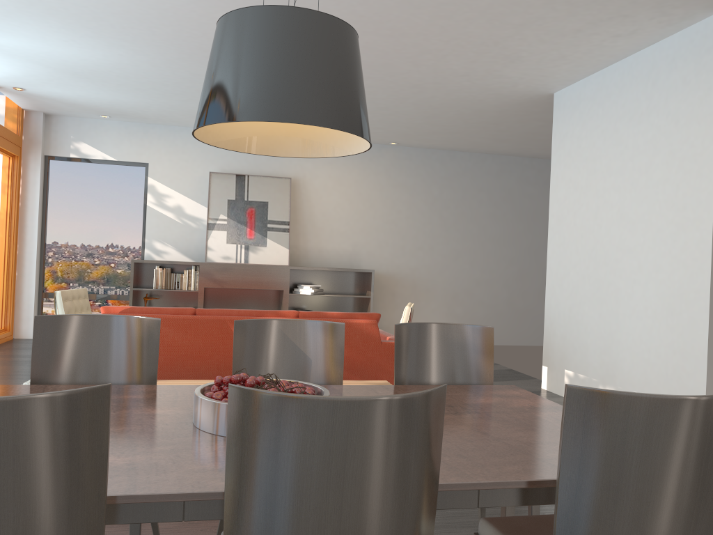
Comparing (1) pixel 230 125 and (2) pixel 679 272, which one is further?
(2) pixel 679 272

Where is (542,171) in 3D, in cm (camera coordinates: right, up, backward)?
(312, 152, -1040)

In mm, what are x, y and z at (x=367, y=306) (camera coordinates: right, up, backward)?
(171, -656, -9202)

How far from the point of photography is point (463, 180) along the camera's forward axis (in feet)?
33.1

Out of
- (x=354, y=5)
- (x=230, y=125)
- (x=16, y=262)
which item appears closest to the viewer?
(x=230, y=125)

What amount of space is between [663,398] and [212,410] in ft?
3.89

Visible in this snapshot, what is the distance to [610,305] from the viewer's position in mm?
5481

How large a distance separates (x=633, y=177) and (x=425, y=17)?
7.31 feet

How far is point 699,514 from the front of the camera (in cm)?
141

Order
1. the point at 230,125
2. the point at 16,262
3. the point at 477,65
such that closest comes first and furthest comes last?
1. the point at 230,125
2. the point at 477,65
3. the point at 16,262

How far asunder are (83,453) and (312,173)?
8553 mm

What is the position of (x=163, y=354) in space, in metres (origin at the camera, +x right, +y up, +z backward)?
(-1.40, -0.66, -4.46)

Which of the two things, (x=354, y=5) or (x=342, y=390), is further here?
(x=354, y=5)

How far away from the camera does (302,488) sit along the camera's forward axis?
47.2 inches

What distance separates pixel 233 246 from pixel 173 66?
3.23 m

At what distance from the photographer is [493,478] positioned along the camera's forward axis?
1.52 m

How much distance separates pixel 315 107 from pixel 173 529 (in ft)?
6.75

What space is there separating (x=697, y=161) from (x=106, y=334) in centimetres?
421

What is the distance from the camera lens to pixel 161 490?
1345 mm

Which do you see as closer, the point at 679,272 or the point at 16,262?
the point at 679,272

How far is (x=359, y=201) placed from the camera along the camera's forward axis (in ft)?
31.8

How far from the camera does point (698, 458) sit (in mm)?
1375

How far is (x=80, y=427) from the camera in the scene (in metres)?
1.16
